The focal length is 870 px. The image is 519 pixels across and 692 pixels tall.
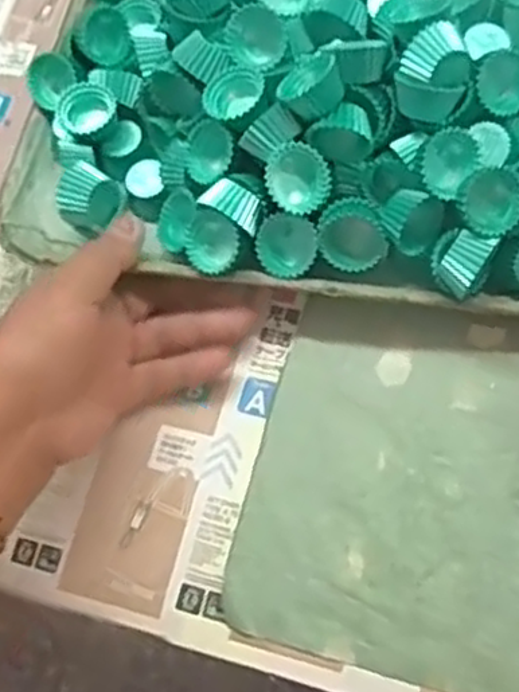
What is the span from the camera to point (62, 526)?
469 mm

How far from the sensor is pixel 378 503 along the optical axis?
421 mm

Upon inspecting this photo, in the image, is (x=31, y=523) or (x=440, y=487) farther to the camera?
(x=31, y=523)

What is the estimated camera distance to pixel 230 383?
1.529ft

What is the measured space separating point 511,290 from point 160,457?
0.658 ft

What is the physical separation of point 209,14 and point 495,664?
35.8 centimetres

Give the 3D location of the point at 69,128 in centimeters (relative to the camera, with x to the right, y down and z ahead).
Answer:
(-10.3, -12.0, 49.4)

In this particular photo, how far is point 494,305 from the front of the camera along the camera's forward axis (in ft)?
1.356

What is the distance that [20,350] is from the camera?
1.326 feet

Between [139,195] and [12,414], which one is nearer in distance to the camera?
[12,414]

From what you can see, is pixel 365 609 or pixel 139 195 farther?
pixel 139 195

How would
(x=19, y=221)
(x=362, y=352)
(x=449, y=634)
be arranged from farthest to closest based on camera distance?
(x=19, y=221) > (x=362, y=352) > (x=449, y=634)

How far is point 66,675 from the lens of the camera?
1244mm

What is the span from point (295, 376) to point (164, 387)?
70 mm

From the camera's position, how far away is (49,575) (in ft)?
1.539

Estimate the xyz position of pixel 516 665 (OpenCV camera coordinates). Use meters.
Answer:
(0.116, 0.144, 0.380)

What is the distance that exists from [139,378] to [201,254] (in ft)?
0.243

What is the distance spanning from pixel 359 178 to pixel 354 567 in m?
0.194

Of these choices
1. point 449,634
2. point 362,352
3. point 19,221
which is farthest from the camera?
point 19,221

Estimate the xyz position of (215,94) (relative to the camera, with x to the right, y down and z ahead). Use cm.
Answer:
(-2.1, -12.8, 44.6)

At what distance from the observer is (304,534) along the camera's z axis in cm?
42.7

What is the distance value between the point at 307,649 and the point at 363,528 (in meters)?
0.062

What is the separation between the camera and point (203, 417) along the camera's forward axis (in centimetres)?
46.6
